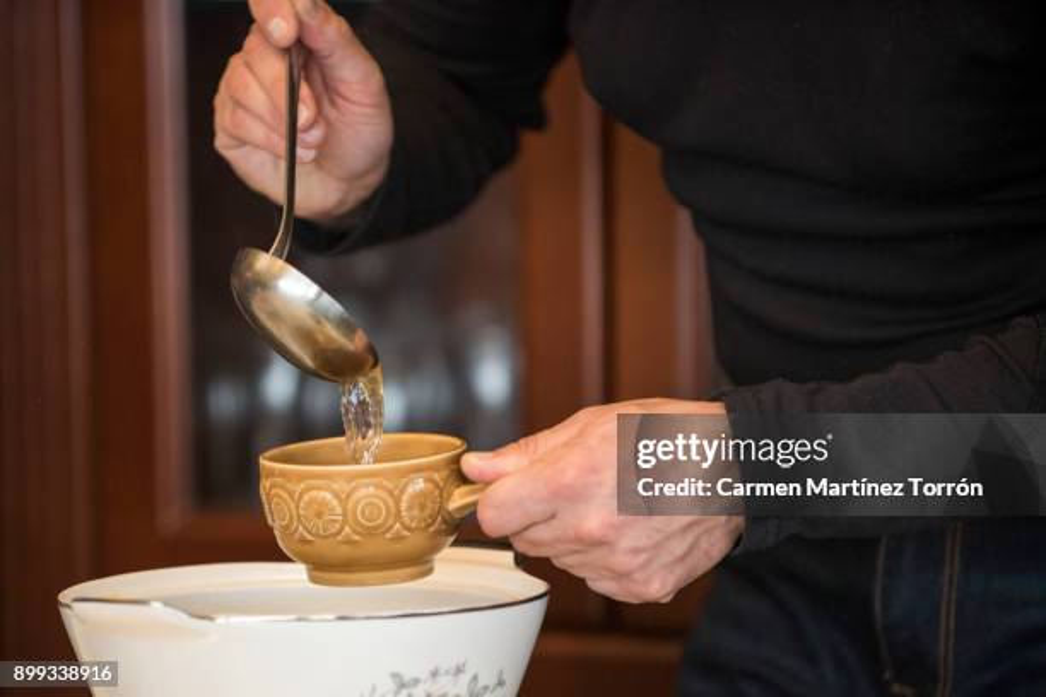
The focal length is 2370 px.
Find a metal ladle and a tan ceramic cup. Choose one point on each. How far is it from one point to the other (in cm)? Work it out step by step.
Metal ladle: at (294, 291), depth: about 130.6 cm
Tan ceramic cup: at (366, 506), depth: about 123.0 cm
Offset in the image plane: about 12.2 cm
Depth offset = 130.6 - 123.0 = 7.6 cm
Total distance = sqrt(offset in the image plane^2 + depth offset^2) = sqrt(12.2^2 + 7.6^2) = 14.4 cm
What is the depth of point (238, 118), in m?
1.45
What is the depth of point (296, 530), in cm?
124.5
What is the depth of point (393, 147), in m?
1.57
